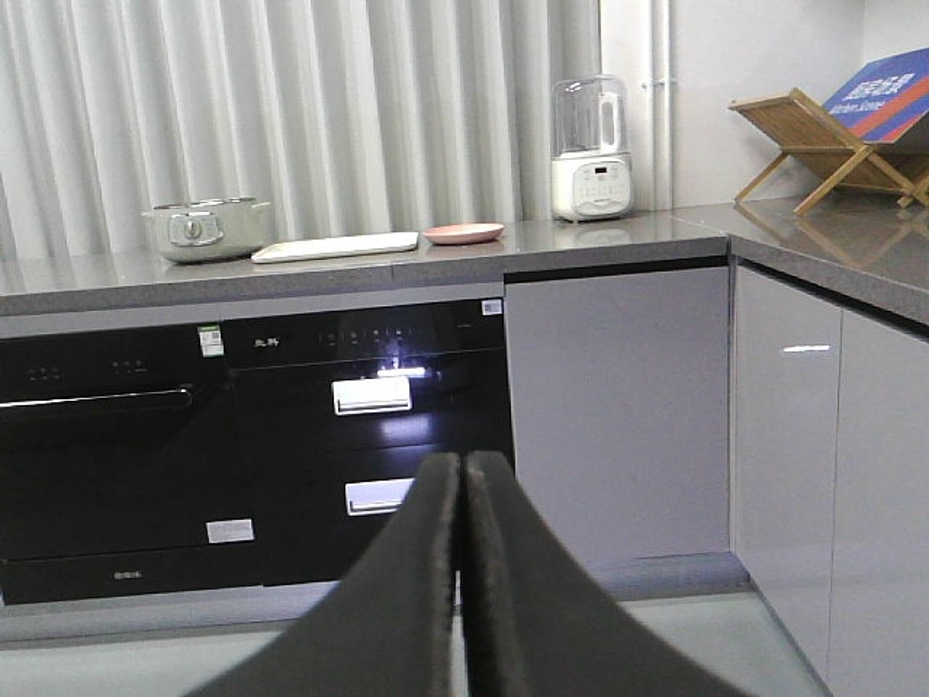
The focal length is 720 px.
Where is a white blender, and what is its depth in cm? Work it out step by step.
Pixel: (591, 160)
Opposite edges: (592, 77), (592, 218)
Size in the image = 218 - 77 = 141 px
Actual size: about 35.7 cm
Distance = focal length * actual size / size in the image = 720 * 35.7 / 141 = 182.3 cm
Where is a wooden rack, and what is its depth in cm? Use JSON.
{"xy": [791, 119], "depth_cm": 170.2}
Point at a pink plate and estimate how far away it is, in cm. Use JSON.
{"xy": [466, 233], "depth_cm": 163.7}
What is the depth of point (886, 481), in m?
0.98
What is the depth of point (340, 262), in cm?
155.2
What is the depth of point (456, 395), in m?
1.54
